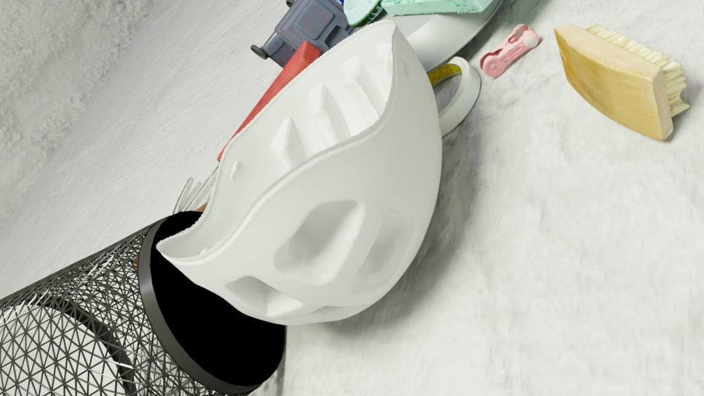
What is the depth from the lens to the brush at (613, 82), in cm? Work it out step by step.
Edges: (556, 40), (689, 106)
Actual span parallel to the image plane ≈ 10.2 cm
Span in the image = √((689 − 556)² + (106 − 40)²) = 148 px
Focal length ≈ 640 px
Depth = focal length × actual span ÷ span in the image = 640 × 10.2 ÷ 148 = 44.1 cm
